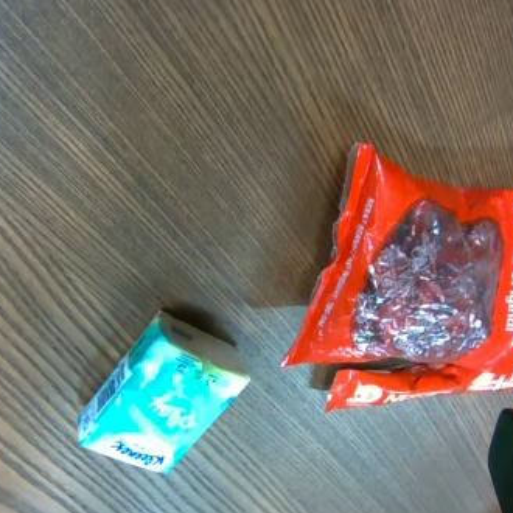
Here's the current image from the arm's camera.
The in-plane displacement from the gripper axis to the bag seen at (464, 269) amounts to 10.2 cm right and 3.4 cm down.
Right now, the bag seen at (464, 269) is 17.0 cm from the gripper tips.
